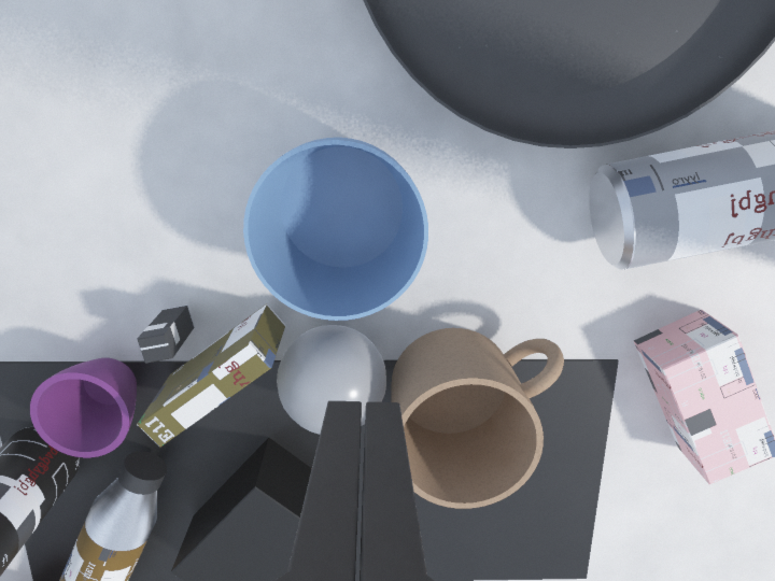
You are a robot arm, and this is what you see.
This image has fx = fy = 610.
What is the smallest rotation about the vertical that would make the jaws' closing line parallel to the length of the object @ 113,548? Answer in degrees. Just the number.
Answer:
66
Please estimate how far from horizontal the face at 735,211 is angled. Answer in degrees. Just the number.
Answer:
2
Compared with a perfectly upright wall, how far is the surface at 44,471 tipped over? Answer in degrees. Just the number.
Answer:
0
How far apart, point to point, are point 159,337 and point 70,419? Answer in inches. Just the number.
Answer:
4.2
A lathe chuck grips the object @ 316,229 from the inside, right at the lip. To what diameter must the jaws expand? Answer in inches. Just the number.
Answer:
3.8
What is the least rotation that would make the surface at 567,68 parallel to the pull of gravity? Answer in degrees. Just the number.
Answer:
90
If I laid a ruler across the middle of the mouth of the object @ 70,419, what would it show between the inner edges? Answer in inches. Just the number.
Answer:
2.1
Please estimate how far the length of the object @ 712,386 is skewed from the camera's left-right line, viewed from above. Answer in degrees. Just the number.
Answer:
63
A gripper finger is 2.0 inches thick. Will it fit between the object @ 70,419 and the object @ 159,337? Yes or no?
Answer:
No.
